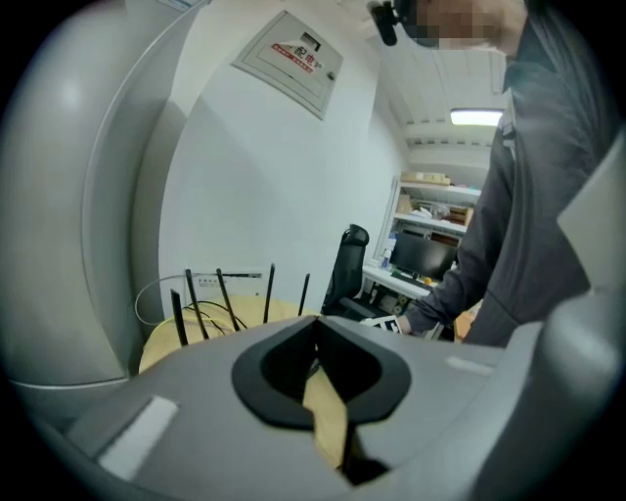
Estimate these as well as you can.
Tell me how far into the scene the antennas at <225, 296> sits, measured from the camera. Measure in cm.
about 28.1 cm

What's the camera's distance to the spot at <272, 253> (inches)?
about 24.8 in

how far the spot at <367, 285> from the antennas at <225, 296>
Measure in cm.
about 161.2 cm

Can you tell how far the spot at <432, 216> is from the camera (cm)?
about 139.1 cm

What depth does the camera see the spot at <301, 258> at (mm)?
about 745 mm

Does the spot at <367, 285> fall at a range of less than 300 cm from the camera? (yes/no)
yes

